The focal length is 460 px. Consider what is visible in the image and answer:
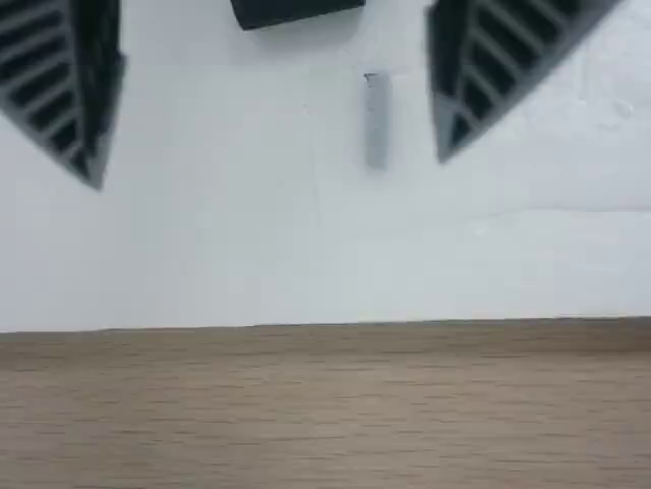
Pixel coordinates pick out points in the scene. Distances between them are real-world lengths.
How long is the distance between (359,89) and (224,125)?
0.083 m

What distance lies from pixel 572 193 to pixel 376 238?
0.110 metres

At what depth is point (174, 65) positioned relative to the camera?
0.924 feet

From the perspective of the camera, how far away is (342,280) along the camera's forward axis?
0.838ft

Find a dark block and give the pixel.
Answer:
(297, 9)

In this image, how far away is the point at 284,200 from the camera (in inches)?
10.44

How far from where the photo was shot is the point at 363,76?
0.891 feet

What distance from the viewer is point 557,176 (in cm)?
25.6

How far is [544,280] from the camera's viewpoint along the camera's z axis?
24.7 centimetres

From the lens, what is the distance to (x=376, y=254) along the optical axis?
0.256 m

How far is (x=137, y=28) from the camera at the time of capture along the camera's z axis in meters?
0.285

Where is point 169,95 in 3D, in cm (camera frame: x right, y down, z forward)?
(-10.2, -9.1, 28.0)

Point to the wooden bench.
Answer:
(326,408)

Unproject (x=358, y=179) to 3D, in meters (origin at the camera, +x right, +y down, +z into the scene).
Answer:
(0.013, -0.037, 0.264)

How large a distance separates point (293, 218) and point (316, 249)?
0.074 ft

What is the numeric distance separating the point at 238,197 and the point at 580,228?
0.628ft
